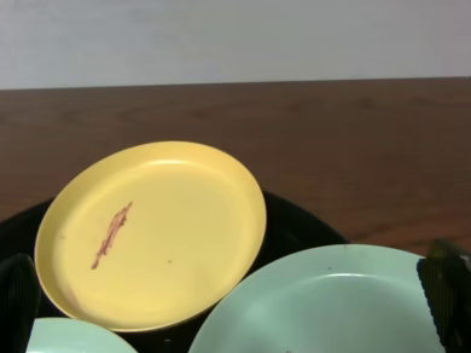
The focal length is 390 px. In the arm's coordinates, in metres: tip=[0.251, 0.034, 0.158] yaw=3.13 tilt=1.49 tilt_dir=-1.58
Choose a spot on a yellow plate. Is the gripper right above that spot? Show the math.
Yellow plate: pixel (151, 233)
Going straight down, the gripper lands: below the image
Gap right in the image ~ -0.072 m
Gap up in the image ~ 0.189 m
Image right, in the arm's axes = (cos(yaw), sin(yaw)) = (cos(3.13), sin(3.13)) = (-1.000, 0.012)
Image up, in the arm's axes = (-sin(yaw), cos(yaw)) = (-0.012, -1.000)
Move = gap right * image right + gap up * image up = -0.072 * (-1.000, 0.012) + 0.189 * (-0.012, -1.000) = (0.070, -0.190) m
Target = tip + move = (0.251, 0.034) + (0.070, -0.190) = (0.321, -0.156) m
Distance to move = sqrt(0.070**2 + (-0.190)**2) = 0.202 m
Lined up (within 0.02 m)? 0.202 >= 0.02, so no
